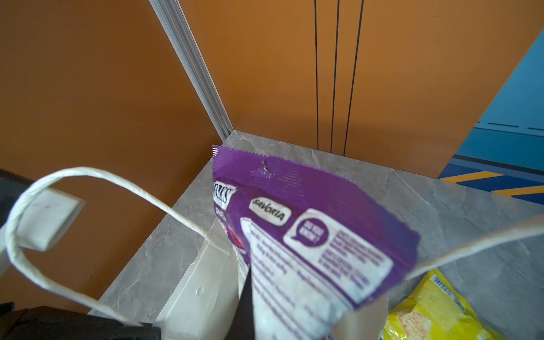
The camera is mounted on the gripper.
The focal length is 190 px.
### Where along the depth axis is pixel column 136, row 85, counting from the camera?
Approximately 438 mm

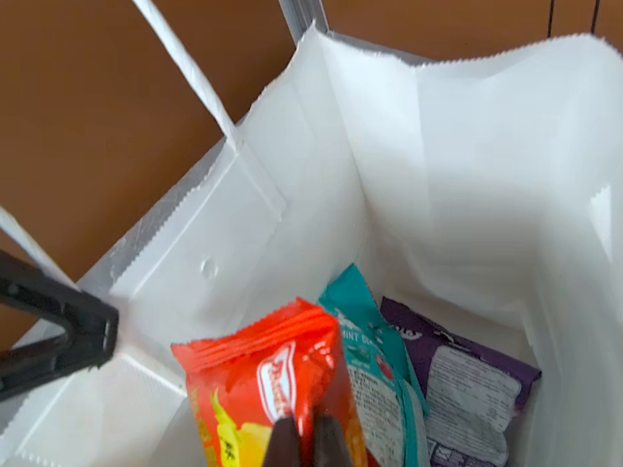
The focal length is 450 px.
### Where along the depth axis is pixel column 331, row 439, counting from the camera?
Approximately 89 mm

